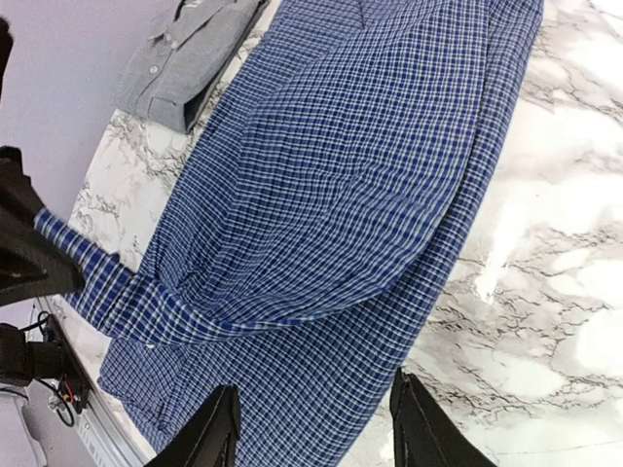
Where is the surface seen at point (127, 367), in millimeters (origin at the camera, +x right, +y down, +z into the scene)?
(-200, 155, 324)

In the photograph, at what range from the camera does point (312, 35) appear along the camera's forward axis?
0.300 metres

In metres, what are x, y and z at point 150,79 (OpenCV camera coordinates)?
(-0.219, -0.217, 0.412)

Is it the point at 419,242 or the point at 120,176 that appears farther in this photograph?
the point at 120,176

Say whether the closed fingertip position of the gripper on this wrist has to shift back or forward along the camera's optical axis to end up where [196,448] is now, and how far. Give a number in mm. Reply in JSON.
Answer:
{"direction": "back", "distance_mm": 33}

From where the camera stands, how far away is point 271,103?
26.9 cm

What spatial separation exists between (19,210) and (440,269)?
240mm

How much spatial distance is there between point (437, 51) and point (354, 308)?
203 mm

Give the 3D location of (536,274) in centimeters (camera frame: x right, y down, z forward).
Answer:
(15.1, 2.8, 18.0)

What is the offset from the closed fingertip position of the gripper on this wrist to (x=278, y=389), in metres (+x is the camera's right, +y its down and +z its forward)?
(-0.020, 0.068, 0.141)

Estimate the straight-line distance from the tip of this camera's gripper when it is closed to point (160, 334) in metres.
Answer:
0.077

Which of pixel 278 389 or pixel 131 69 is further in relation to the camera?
pixel 131 69

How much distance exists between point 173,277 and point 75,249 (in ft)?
0.633

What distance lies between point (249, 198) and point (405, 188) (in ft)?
0.436

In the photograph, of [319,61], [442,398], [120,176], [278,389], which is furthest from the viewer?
[120,176]

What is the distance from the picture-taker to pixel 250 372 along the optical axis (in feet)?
0.822

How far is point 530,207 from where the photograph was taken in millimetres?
191

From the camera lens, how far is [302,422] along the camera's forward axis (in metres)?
0.217

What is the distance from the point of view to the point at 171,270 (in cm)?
31.8

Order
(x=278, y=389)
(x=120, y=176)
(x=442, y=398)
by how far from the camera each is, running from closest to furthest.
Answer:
(x=442, y=398)
(x=278, y=389)
(x=120, y=176)

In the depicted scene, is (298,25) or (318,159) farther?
(298,25)

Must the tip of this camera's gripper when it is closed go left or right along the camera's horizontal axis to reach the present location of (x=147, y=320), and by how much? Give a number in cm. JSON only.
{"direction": "left", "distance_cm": 7.0}

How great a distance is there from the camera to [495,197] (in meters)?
0.203

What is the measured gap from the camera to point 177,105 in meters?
0.355

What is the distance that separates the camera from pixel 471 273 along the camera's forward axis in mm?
202

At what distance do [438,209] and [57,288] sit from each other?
0.698 ft

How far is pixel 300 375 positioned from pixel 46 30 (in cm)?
63.9
